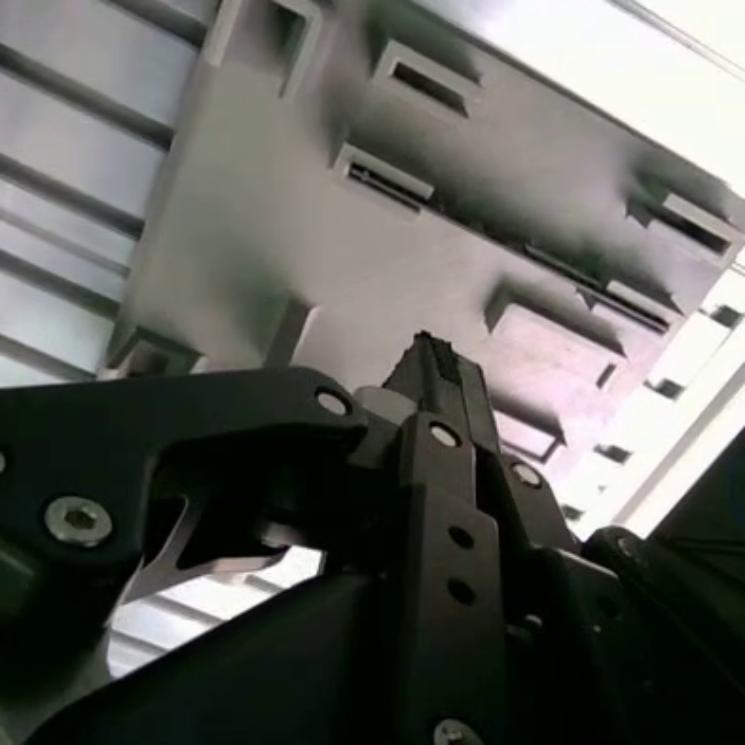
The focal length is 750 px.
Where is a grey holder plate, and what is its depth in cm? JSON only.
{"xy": [376, 182], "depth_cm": 26.6}
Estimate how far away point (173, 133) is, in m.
0.29
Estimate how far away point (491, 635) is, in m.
0.08
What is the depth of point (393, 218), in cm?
29.5
